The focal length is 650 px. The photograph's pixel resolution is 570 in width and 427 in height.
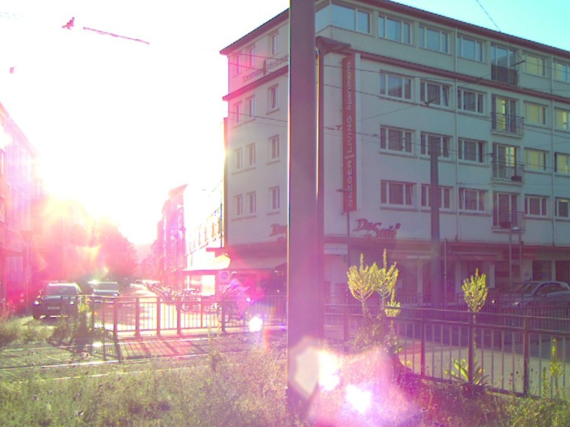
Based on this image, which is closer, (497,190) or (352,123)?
(352,123)

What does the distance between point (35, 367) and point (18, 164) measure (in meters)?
45.1

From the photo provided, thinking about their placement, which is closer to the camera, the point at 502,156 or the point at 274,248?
the point at 274,248

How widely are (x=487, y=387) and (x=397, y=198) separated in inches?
1143

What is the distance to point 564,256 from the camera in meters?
45.8

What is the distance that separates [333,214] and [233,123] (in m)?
11.0

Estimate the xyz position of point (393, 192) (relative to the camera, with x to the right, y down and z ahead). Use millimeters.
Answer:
(5751, -1065, 36433)

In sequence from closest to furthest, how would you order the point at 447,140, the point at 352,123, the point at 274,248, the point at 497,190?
the point at 352,123
the point at 274,248
the point at 447,140
the point at 497,190

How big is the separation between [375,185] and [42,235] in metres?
39.1

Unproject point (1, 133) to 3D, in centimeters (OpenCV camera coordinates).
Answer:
(-1942, -533, 4306)

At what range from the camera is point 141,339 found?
13532 millimetres

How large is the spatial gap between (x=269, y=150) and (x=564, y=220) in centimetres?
2064

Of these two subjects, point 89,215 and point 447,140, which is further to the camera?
point 89,215

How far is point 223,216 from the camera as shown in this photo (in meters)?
42.0

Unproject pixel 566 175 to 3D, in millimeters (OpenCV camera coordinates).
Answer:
(18315, -2248, 45332)

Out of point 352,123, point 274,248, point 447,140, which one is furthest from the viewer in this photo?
point 447,140

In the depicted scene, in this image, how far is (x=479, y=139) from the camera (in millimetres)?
40880

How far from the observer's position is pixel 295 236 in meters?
5.71

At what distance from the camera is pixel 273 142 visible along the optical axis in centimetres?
3781

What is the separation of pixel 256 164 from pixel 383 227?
942cm

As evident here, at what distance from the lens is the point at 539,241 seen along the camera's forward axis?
40.4m

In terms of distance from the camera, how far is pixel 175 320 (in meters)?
17.0

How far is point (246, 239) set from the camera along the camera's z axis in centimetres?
3631
